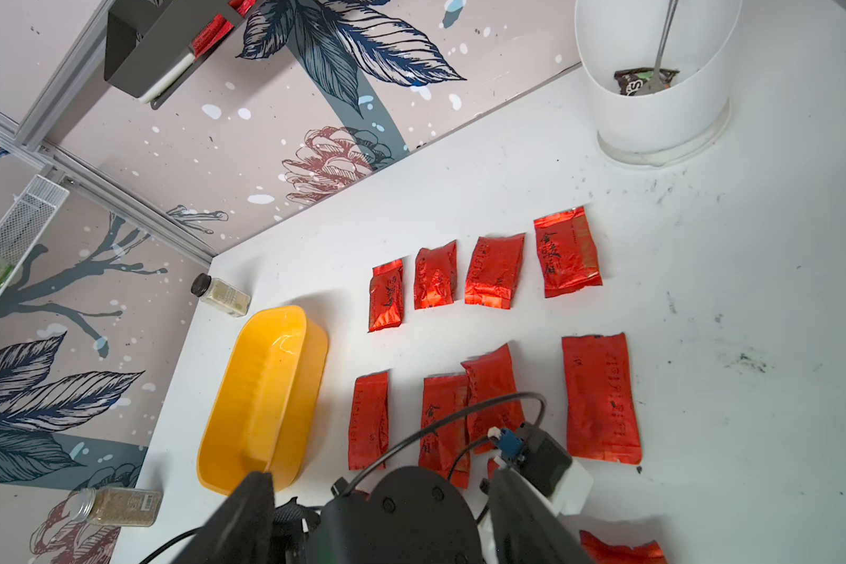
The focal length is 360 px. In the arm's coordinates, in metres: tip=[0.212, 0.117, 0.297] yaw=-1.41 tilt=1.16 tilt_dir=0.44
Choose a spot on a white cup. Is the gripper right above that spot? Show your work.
White cup: pixel (645, 125)
Spot straight below the gripper: (568, 533)
Error right in the image ≈ 0.168 m
Error up in the image ≈ 0.306 m
Image right, in the arm's axes = (cos(yaw), sin(yaw)) = (cos(-1.41), sin(-1.41)) = (0.160, -0.987)
Image up, in the arm's axes = (-sin(yaw), cos(yaw)) = (0.987, 0.160)
Move = error right × image right + error up × image up = 0.168 × (0.160, -0.987) + 0.306 × (0.987, 0.160) = (0.329, -0.117) m
New position = tip + move = (0.212, 0.117) + (0.329, -0.117) = (0.541, 0.000) m
Distance to move = √(0.329² + (-0.117)²) = 0.349 m
Lined up (within 0.02 m)? 0.349 ≥ 0.02, so no
